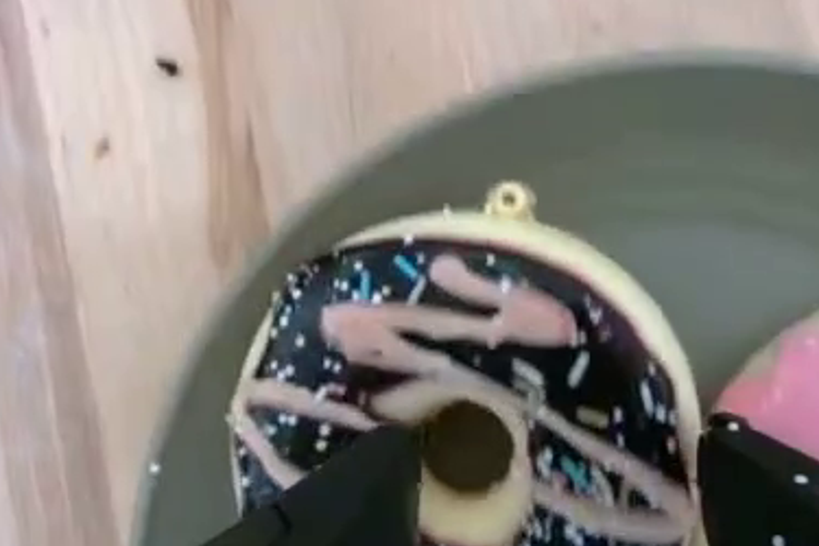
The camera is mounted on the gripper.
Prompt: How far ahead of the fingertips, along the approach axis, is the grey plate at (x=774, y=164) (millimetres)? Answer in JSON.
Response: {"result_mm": 41}

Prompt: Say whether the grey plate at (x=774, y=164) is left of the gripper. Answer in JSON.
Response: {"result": false}

